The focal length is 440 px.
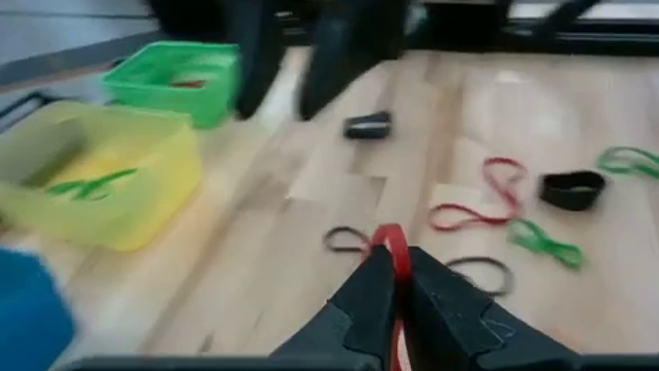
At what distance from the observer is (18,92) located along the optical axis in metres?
2.784

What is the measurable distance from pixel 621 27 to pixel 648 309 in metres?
0.430

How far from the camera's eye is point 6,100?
2.719 m

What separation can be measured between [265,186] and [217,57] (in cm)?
23.4

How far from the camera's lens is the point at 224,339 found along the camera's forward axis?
310 millimetres

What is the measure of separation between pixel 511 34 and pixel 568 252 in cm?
35.1

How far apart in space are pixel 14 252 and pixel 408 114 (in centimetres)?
37.5

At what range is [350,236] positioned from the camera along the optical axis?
0.365 metres

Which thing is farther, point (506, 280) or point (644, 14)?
point (644, 14)

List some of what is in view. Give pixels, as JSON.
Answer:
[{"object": "red band", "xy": [400, 259]}]

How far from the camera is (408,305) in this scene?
90 millimetres

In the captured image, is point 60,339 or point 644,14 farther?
point 644,14

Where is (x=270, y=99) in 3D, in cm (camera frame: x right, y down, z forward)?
(-7.3, -10.8, 56.0)

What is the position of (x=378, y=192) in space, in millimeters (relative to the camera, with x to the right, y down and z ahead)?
(46, 7, 400)

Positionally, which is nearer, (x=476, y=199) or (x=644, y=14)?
(x=476, y=199)

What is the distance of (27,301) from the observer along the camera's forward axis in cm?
28.6

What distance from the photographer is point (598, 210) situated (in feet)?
1.135

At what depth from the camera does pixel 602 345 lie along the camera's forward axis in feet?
0.863
